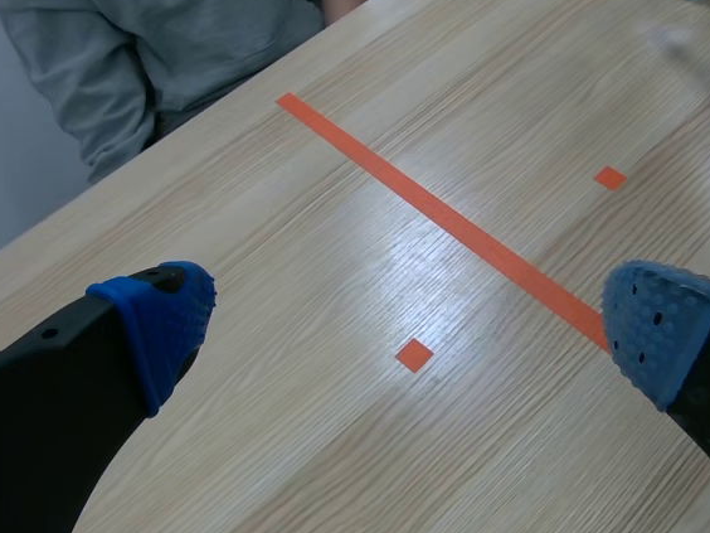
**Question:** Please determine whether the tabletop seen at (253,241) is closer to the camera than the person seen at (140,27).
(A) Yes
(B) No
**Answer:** (A)

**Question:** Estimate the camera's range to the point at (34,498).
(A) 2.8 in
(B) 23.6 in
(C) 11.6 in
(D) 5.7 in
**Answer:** (A)

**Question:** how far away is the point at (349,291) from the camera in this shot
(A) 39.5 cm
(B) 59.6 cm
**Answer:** (A)

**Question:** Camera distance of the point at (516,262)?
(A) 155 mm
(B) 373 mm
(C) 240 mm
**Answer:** (B)

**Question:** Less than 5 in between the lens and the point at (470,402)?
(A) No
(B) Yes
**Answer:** (A)

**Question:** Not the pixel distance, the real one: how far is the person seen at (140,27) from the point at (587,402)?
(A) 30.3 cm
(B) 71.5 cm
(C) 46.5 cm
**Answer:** (B)

